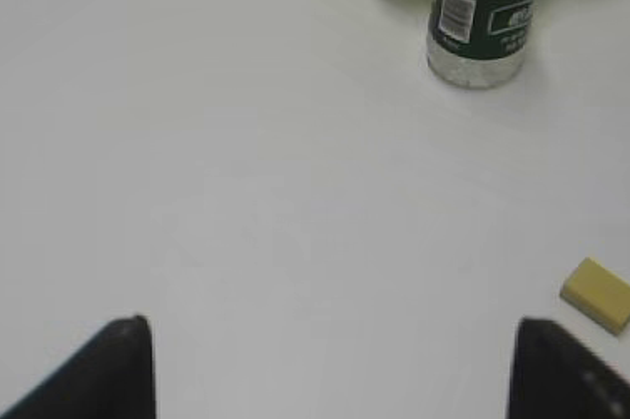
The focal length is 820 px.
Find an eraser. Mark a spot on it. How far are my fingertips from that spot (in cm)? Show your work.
Where the fingertips would meet: at (329, 401), depth: about 12.0 cm
Eraser: at (595, 291), depth: about 38.2 cm
Forward = object depth - fingertip depth = 38.2 - 12.0 = 26.2 cm
Right of the fingertips: about 12.9 cm
Down from the fingertips: about 2.6 cm
Total distance = sqrt(forward^2 + right^2 + down^2) = sqrt(26.2^2 + 12.9^2 + 2.6^2) = 29.3 cm
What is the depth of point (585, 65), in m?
0.499
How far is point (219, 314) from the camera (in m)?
0.388
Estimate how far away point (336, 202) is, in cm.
43.1
